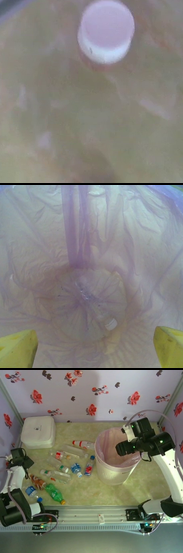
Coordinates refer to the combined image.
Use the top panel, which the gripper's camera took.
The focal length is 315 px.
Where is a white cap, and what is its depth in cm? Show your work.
Pixel: (105, 30)
Edge pixels: (80, 22), (131, 39)
Span in pixels = sqrt((131 - 80)**2 + (39 - 22)**2) = 54 px
Real span ~ 2.5 cm
Distance = focal length * real span / span in pixels = 315 * 2.5 / 54 = 14.6 cm
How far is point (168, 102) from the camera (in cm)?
19.2
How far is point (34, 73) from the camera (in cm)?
19.3
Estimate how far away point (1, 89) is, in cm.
19.1
